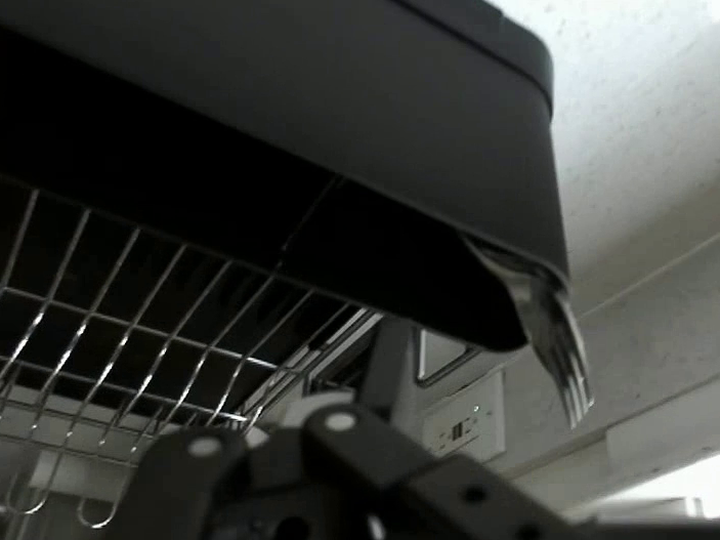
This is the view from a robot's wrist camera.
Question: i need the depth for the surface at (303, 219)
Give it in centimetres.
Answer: approximately 26.9 centimetres

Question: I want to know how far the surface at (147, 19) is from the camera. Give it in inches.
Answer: approximately 8.6 inches

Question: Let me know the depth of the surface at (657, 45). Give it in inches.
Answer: approximately 15.4 inches

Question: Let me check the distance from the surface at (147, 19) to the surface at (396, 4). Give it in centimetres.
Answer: approximately 10.6 centimetres

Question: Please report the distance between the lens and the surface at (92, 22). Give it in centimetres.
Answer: approximately 20.7 centimetres

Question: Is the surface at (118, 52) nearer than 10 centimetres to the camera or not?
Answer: no

